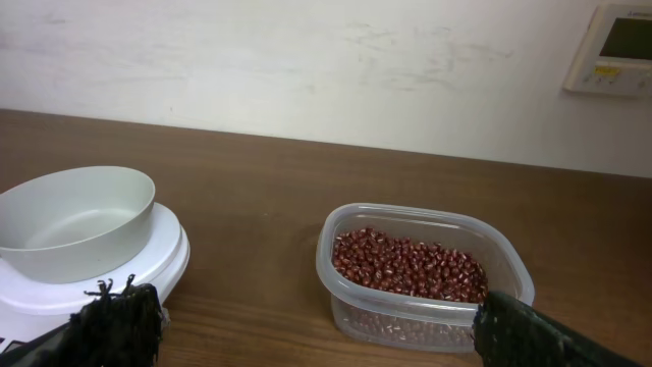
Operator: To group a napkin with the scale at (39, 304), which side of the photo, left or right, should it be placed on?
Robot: left
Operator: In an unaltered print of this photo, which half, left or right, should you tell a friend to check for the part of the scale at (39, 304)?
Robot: left
